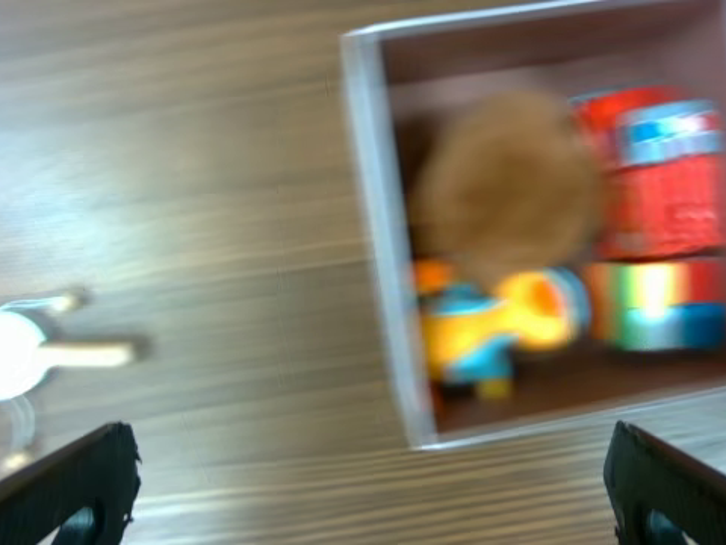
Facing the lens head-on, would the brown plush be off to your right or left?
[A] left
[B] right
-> [A] left
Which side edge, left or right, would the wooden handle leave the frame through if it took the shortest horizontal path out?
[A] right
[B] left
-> [B] left
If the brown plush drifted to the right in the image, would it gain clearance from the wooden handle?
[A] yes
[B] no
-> [A] yes
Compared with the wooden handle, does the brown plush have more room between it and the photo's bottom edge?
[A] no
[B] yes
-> [B] yes
